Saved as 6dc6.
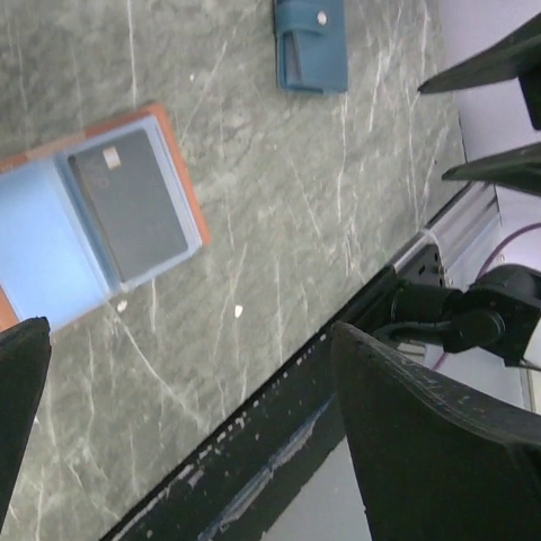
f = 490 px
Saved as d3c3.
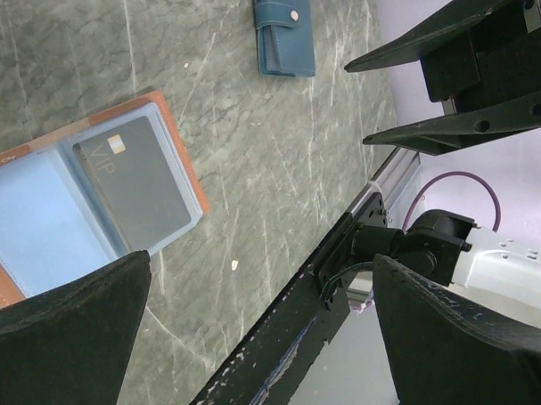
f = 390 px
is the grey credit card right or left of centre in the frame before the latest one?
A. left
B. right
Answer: A
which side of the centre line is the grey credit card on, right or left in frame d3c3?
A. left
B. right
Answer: A
